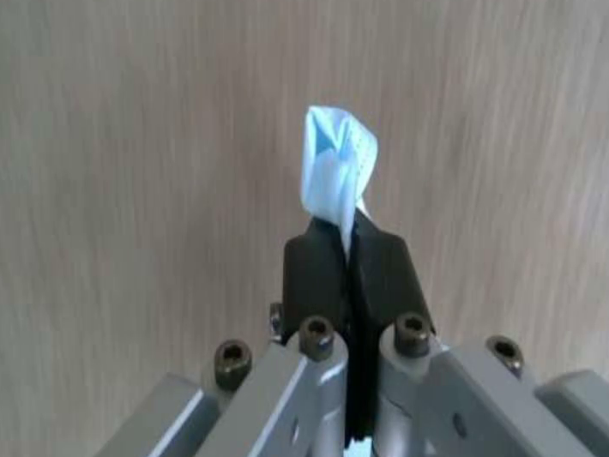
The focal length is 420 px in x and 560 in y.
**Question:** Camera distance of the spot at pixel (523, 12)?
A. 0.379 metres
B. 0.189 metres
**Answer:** B

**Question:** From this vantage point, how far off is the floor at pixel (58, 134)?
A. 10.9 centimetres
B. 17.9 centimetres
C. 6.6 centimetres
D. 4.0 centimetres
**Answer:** B

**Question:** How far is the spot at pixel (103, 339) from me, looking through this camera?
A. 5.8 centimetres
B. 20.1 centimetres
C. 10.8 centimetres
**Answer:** B

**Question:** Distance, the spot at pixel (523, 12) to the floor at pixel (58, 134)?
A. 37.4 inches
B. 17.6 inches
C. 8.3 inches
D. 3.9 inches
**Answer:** C

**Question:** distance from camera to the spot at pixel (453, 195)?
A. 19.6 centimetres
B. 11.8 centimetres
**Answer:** A

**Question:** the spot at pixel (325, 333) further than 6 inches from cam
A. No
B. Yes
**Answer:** A

